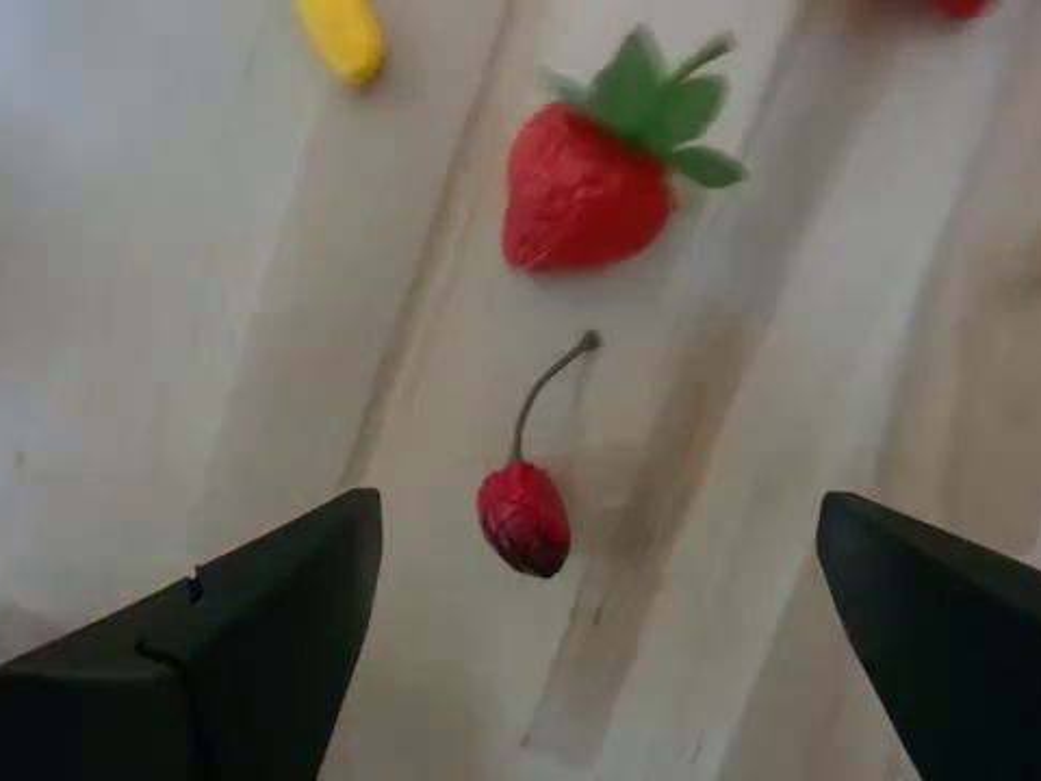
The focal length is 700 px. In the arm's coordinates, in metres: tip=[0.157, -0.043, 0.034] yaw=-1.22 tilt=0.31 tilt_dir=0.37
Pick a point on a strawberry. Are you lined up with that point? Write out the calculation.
Strawberry: at (588, 185)
Going straight down, the gripper lands at: (588, 479)
Offset right in the picture ≈ -0.001 m
Offset up in the picture ≈ 0.055 m
Picture right, in the arm's axes = (cos(yaw), sin(yaw)) = (cos(-1.22), sin(-1.22)) = (0.344, -0.939)
Picture up, in the arm's axes = (-sin(yaw), cos(yaw)) = (0.939, 0.344)
Move = offset right * picture right + offset up * picture up = -0.001 * (0.344, -0.939) + 0.055 * (0.939, 0.344) = (0.051, 0.020) m
Goal = tip + move = (0.157, -0.043) + (0.051, 0.020) = (0.208, -0.023) m
Distance to move = sqrt(0.051^2 + 0.020^2) = 0.055 m
Lined up (within 0.02 m)? 0.055 >= 0.02, so no
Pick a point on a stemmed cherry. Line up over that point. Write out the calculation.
Stemmed cherry: at (525, 515)
Going straight down, the gripper lands at: (588, 479)
Offset right in the picture ≈ -0.013 m
Offset up in the picture ≈ -0.004 m
Picture right, in the arm's axes = (cos(yaw), sin(yaw)) = (cos(-1.22), sin(-1.22)) = (0.344, -0.939)
Picture up, in the arm's axes = (-sin(yaw), cos(yaw)) = (0.939, 0.344)
Move = offset right * picture right + offset up * picture up = -0.013 * (0.344, -0.939) + (-0.004) * (0.939, 0.344) = (-0.008, 0.011) m
Goal = tip + move = (0.157, -0.043) + (-0.008, 0.011) = (0.149, -0.032) m
Distance to move = sqrt((-0.008)^2 + 0.011^2) = 0.014 m
Lined up before the move (within 0.02 m)? 0.014 < 0.02, so yes
